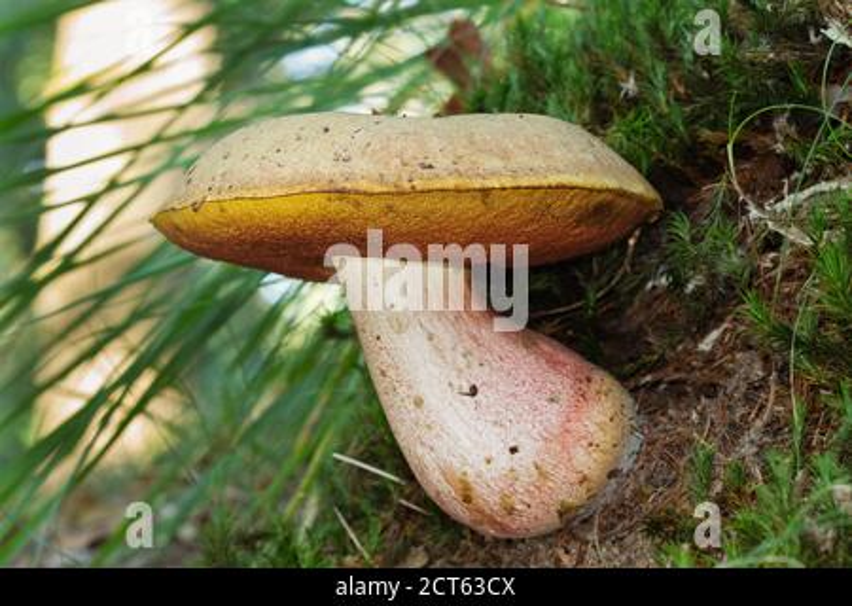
### What is the distance between the camera and the mushroom at pixel (x=457, y=360)?
approximately 34.5 centimeters

### I'm wondering how far the yellow mushroom cap at pixel (x=404, y=190) is from point (x=224, y=171).
approximately 4.5 centimeters

### How far is the mushroom at pixel (x=457, y=360) away from the thick mushroom stem at pixel (x=491, y=409)?
approximately 1.6 centimeters

